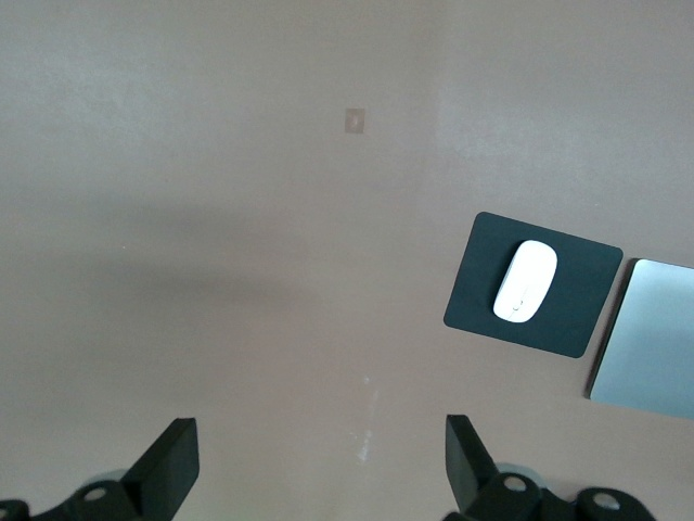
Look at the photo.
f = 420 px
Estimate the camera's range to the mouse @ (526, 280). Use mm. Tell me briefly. About 540 millimetres.
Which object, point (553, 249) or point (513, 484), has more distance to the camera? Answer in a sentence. Point (553, 249) is farther.
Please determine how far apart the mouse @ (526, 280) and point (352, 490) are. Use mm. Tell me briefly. 404 millimetres or so.
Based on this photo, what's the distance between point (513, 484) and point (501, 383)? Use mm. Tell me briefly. Looks like 539 millimetres.
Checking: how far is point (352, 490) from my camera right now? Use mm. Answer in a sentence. It's roughly 637 millimetres from the lens.
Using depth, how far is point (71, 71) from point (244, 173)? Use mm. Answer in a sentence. I get 242 millimetres.
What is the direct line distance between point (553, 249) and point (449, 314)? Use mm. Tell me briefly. roughly 162 millimetres
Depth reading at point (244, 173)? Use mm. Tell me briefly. Depth: 538 millimetres.
